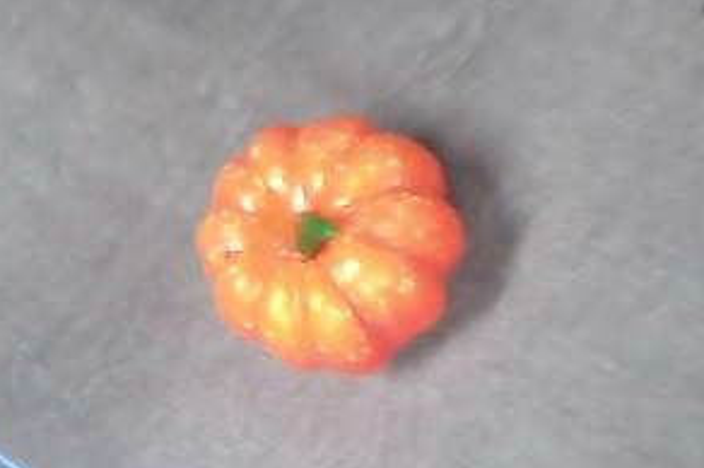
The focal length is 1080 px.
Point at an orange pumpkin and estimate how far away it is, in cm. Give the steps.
Location: (331, 230)
Edge pixels: (287, 360), (373, 127)
Span in pixels = sqrt((373 - 287)^2 + (360 - 127)^2) = 248 px
Actual span ≈ 7.6 cm
Distance = focal length * actual span / span in pixels = 1080 * 7.6 / 248 = 33.1 cm
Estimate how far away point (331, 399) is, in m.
0.365
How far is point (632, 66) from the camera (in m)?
0.358
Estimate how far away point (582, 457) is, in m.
0.334
